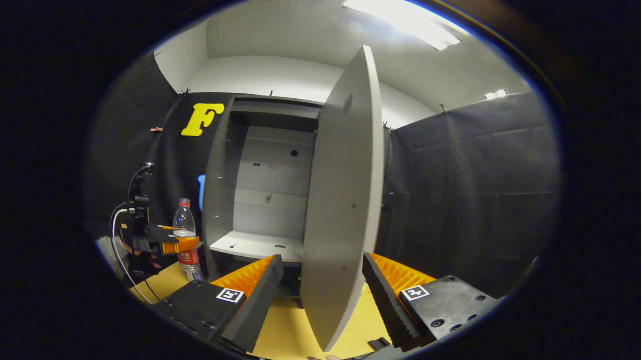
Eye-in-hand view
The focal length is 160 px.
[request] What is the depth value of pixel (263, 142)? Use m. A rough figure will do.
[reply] about 0.75 m
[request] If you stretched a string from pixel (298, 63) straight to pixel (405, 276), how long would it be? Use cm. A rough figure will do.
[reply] about 187 cm
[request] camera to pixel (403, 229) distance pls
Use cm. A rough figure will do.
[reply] about 94 cm
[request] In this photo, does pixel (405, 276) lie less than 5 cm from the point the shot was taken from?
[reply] no
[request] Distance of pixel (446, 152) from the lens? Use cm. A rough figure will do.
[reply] about 75 cm
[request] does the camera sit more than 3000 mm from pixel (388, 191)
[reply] no
